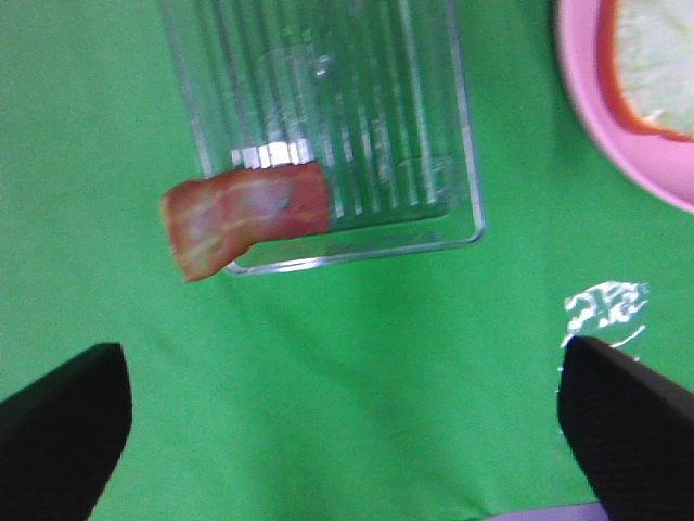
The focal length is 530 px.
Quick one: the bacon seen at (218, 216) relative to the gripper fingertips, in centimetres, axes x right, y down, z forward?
[-6.5, -4.2, 15.4]
